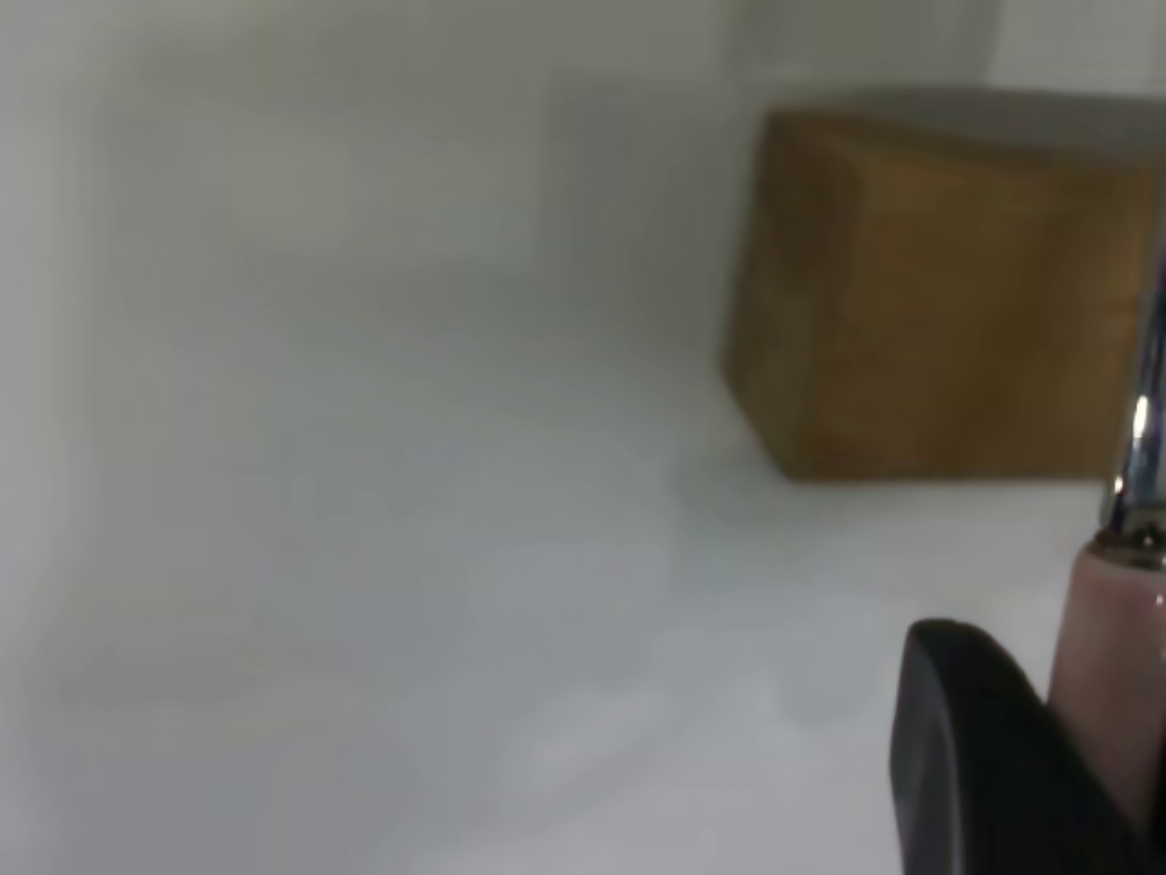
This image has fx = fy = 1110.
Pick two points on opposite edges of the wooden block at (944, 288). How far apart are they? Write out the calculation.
Real size: about 4.7 cm
Endpoints: (944, 90), (944, 478)
Size in pixels = 478 - 90 = 388 px
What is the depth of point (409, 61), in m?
0.122
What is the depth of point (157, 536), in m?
0.143
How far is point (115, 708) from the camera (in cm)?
15.3
